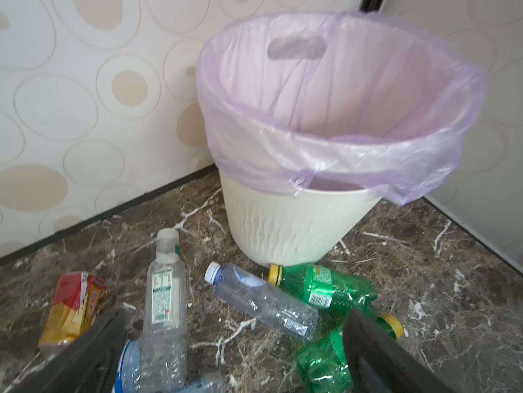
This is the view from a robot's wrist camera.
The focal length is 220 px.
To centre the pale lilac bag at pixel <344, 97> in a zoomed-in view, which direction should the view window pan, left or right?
right
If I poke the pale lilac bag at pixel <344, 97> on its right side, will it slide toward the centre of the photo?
yes
